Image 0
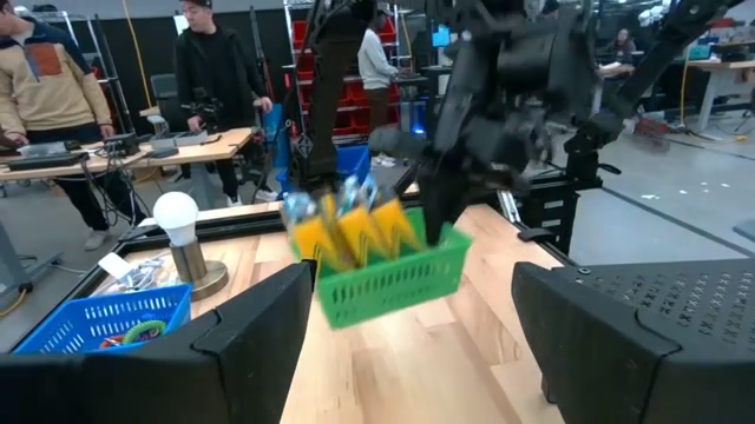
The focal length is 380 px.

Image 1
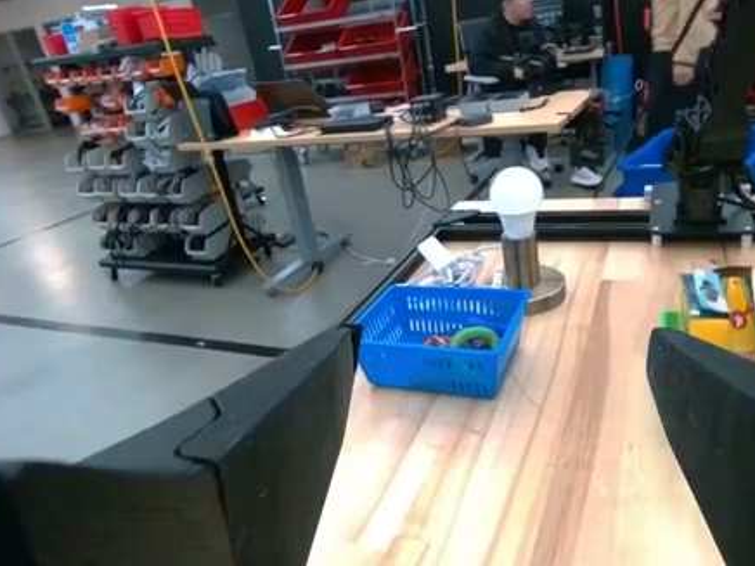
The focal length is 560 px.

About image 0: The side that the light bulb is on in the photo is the left.
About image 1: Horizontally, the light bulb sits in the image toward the right.
